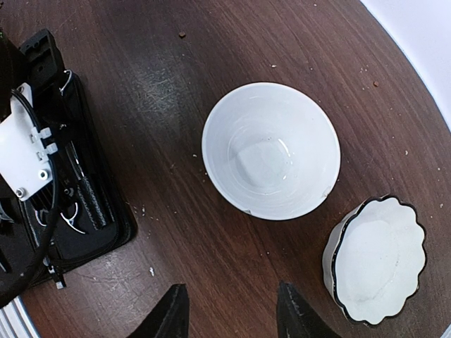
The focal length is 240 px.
- tool tip to the white bowl located at 271,147, in tool frame
Answer in a sentence.
- It needs 4.1 cm right, 0.9 cm up and 16.8 cm forward.
- Estimate the distance between the fingertips and the scissors. Answer in a sentence.
- That's about 19.4 cm.
